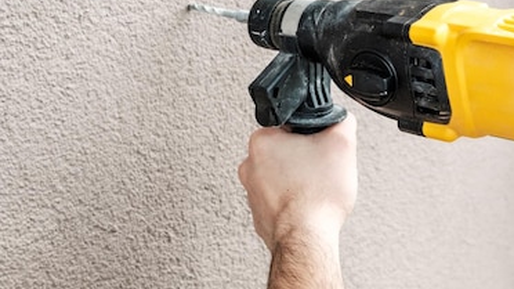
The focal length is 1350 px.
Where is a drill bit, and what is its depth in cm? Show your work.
Location: (220, 11)
Opposite edges: (187, 6), (248, 17)
Size in the image = sqrt((248 - 187)^2 + (17 - 6)^2) = 62 px
Real size: about 4.7 cm
Distance = focal length * real size / size in the image = 1350 * 4.7 / 62 = 102.3 cm
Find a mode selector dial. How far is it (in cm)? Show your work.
Location: (372, 78)
Opposite edges: (355, 56), (387, 101)
Size in the image = sqrt((387 - 355)^2 + (101 - 56)^2) = 55 px
Real size: about 4.0 cm
Distance = focal length * real size / size in the image = 1350 * 4.0 / 55 = 98.2 cm
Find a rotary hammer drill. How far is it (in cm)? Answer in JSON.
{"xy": [509, 104], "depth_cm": 95.1}
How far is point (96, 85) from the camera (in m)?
0.972
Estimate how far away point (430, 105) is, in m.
0.975
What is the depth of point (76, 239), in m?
0.985
